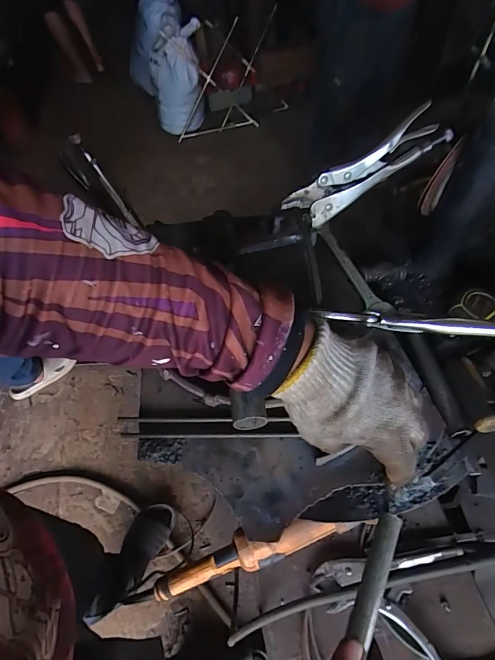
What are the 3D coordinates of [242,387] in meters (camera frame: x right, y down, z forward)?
(-0.004, 0.038, 0.251)

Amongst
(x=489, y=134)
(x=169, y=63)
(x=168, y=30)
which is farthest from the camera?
(x=168, y=30)

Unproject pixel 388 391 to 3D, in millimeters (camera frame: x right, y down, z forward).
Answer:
(107, 47, 285)

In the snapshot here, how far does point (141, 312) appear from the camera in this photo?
0.211 metres

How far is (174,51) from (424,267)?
7.052ft

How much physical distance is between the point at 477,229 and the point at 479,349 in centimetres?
20.3

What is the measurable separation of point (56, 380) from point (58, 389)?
1.38 inches

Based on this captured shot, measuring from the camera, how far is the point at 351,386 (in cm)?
27.2

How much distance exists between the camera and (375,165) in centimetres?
38.3

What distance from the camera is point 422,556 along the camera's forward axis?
1.873 feet

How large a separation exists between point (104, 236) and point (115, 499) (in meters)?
1.119

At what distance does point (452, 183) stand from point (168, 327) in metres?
0.391

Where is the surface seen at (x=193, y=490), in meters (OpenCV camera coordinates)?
(-0.164, 0.482, 1.128)

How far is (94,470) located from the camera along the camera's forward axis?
1165 millimetres

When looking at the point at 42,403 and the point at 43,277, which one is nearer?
the point at 43,277

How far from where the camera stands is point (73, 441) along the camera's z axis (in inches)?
48.35

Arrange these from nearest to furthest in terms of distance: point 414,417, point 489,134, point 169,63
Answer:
point 414,417, point 489,134, point 169,63

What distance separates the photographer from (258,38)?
2284 mm

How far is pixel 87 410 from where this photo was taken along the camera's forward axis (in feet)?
4.228

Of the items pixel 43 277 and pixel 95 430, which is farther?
pixel 95 430

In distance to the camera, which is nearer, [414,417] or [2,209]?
[2,209]

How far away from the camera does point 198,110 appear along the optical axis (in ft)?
7.460

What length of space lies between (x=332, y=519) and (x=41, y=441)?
1173mm
